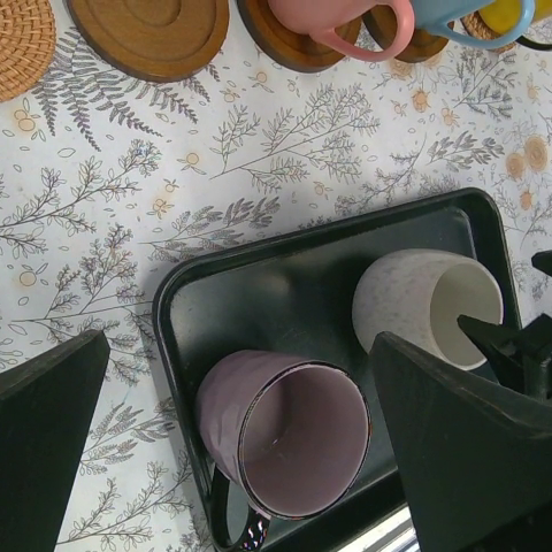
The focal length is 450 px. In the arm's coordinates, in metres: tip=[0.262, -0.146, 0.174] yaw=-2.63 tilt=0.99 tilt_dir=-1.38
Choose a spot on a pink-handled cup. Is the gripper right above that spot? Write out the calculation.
Pink-handled cup: pixel (316, 17)
Where the gripper would land: (132, 319)
Gap right in the picture ≈ 0.114 m
Gap up in the picture ≈ 0.211 m
Picture right, in the arm's axes = (cos(yaw), sin(yaw)) = (cos(-2.63), sin(-2.63)) = (-0.872, -0.490)
Picture up, in the arm's axes = (-sin(yaw), cos(yaw)) = (0.490, -0.872)
Move = gap right * picture right + gap up * picture up = 0.114 * (-0.872, -0.490) + 0.211 * (0.490, -0.872) = (0.004, -0.240) m
Goal = tip + move = (0.262, -0.146) + (0.004, -0.240) = (0.266, -0.386) m
Length of the move = sqrt(0.004^2 + (-0.240)^2) = 0.240 m
Lined up (within 0.02 m)? 0.240 >= 0.02, so no
